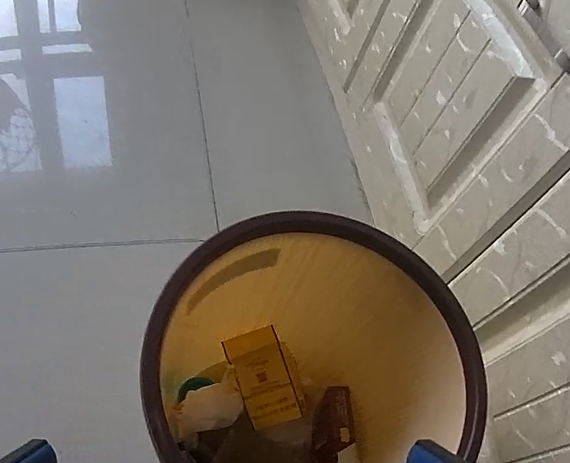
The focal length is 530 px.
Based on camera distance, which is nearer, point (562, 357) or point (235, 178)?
point (562, 357)

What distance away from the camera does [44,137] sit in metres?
0.687

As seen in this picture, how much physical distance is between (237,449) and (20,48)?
72.6 centimetres

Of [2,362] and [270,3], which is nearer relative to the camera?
[2,362]

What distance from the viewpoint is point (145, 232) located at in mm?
644

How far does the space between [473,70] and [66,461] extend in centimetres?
56.6

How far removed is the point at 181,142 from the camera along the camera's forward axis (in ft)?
2.407

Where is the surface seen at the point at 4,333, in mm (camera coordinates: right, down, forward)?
(-315, 107, 529)

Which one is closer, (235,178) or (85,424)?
(85,424)

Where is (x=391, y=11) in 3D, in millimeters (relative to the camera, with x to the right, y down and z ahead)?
(136, -278, 615)

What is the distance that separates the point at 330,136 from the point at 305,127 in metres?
0.041

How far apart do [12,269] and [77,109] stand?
0.275 meters

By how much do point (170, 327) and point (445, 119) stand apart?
36.1 cm

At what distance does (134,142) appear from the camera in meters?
0.716

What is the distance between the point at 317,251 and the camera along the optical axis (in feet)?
1.363

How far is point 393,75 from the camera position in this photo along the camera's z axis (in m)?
0.630

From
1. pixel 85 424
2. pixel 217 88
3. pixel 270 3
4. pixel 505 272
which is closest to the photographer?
pixel 505 272

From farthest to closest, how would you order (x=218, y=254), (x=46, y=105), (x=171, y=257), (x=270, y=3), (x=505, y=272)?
(x=270, y=3) > (x=46, y=105) > (x=171, y=257) > (x=505, y=272) > (x=218, y=254)

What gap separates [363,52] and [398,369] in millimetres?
452

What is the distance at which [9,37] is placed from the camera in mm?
787

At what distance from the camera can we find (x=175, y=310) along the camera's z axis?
0.339 m

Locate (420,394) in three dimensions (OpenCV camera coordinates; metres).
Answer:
(0.113, 0.130, 0.410)

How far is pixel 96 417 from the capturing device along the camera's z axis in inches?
19.97
